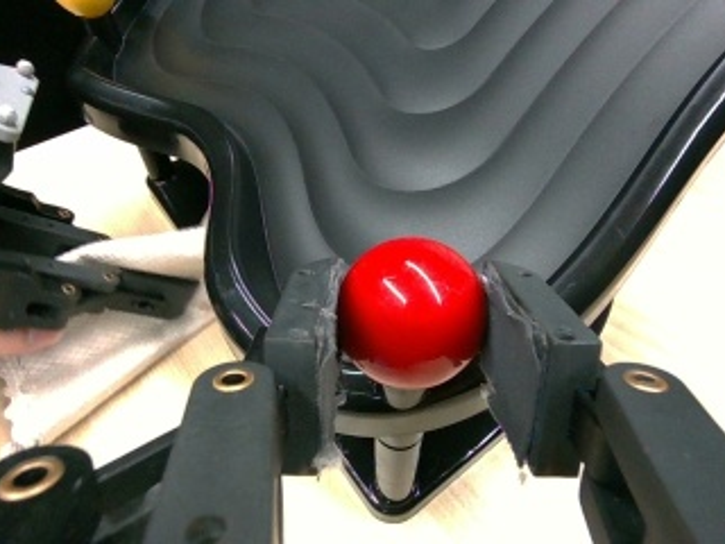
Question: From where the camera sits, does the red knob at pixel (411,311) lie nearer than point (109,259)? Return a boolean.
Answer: True

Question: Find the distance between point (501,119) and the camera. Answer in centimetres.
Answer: Roughly 15.7 cm from the viewpoint.

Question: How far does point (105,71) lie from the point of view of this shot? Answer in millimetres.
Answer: 262 mm from the camera.

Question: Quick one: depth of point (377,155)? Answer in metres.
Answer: It's 0.171 m away.

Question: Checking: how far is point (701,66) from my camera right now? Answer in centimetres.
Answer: Somewhere near 13.3 cm.

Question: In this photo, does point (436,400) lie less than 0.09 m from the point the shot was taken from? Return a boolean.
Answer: False

